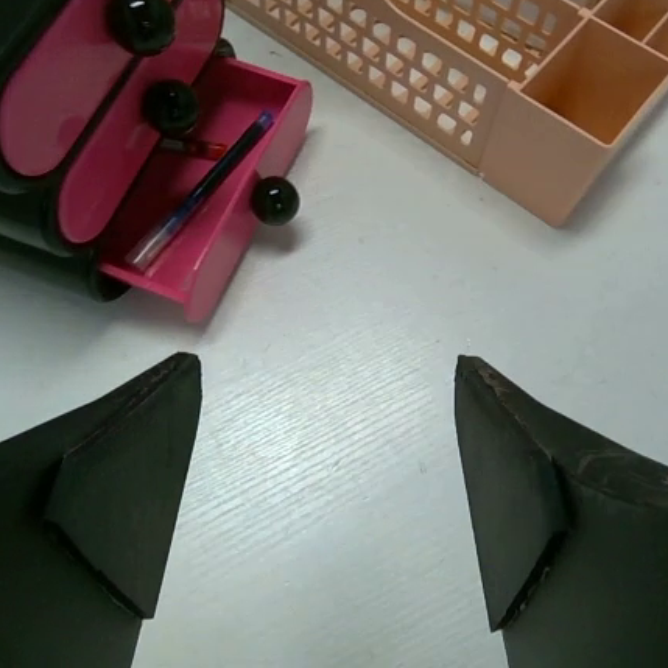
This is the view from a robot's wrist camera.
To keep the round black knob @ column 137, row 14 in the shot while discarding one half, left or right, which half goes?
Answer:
right
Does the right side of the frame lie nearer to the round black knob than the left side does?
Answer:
no
